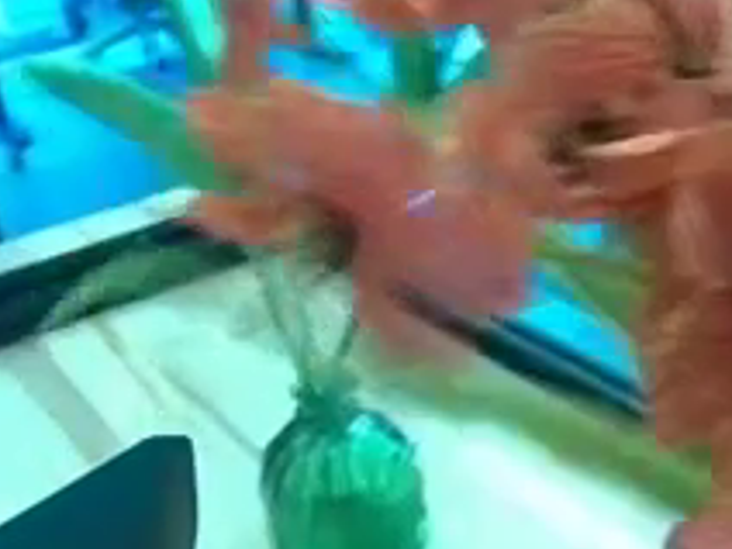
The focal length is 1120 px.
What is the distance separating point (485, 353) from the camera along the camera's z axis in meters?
0.60

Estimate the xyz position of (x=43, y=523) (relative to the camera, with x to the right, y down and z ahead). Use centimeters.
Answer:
(-2.4, 1.9, 8.4)

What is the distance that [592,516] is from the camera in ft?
1.53

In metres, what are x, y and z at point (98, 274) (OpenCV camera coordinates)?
(-0.177, 0.000, 0.754)

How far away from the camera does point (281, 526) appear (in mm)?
447

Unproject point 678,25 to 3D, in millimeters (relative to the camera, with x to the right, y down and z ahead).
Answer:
(27, -21, 94)

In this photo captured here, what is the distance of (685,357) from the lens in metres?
0.09

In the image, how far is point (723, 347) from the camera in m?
0.09

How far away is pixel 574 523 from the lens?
46.4 cm

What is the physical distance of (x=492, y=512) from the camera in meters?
0.48

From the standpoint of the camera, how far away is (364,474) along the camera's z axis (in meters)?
0.44

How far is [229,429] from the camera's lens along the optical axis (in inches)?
22.67
